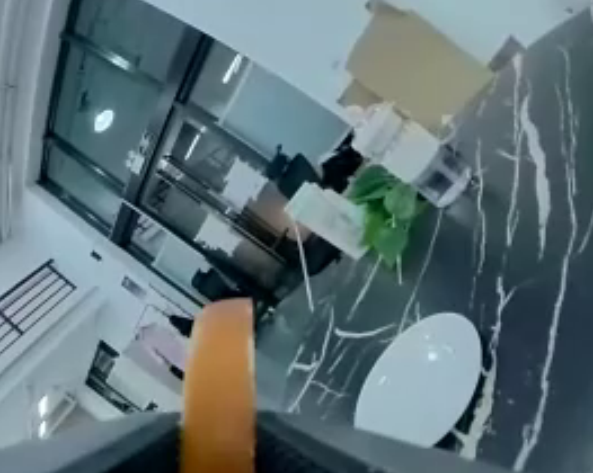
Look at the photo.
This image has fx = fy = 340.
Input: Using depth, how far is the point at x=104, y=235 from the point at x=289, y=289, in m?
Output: The distance is about 2.805 m.
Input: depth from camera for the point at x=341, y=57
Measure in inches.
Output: Looks like 112.5 in.
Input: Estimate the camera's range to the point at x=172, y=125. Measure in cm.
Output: Maybe 376.6 cm.
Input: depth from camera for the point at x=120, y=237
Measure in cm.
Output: I'd say 444.1 cm.
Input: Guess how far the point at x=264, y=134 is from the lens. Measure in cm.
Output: 367.5 cm.
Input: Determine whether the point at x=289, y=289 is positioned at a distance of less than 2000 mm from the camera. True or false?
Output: false
